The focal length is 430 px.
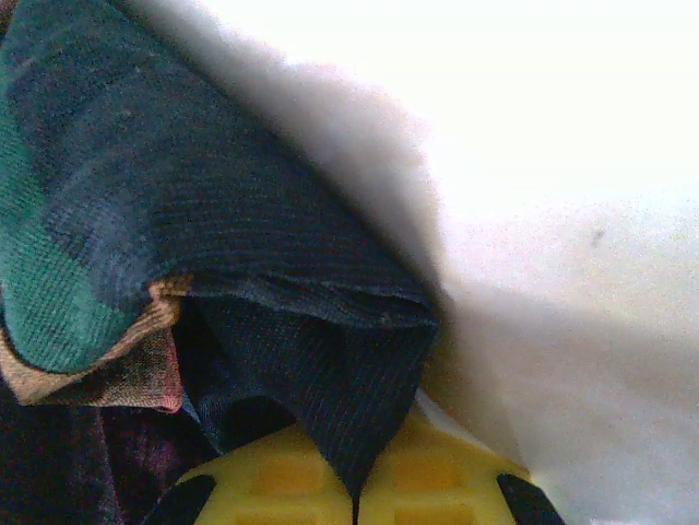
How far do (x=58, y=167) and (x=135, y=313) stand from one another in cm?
2.3

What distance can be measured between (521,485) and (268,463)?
0.038 m

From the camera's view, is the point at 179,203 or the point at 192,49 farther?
the point at 192,49

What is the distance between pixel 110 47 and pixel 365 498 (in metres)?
0.077

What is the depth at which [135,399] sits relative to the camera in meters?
0.075

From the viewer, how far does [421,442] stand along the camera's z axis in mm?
73

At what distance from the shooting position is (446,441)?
0.074 metres

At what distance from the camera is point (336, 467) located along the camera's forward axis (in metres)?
0.061

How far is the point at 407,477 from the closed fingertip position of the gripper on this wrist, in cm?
2.9

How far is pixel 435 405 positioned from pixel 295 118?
55 millimetres

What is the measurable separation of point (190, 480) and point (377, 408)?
0.030m

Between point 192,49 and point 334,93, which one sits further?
point 192,49

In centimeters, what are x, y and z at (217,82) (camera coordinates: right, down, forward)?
(-2.3, -3.2, 7.4)

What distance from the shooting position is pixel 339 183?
6.2 cm

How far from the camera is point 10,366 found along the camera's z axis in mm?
61

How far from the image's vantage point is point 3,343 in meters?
0.060

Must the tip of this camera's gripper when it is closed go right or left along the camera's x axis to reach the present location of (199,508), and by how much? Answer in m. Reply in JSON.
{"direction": "left", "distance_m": 0.020}

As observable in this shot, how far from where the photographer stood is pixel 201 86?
6.7 centimetres

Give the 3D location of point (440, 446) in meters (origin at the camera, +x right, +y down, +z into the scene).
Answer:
(0.015, 0.030, 0.072)

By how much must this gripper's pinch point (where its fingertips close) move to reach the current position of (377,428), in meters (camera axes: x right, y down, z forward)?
(0.003, -0.013, -0.034)

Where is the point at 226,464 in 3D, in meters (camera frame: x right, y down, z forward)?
(-0.019, 0.031, 0.067)

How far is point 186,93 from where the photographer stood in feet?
0.208

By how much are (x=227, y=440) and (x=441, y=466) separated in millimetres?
42
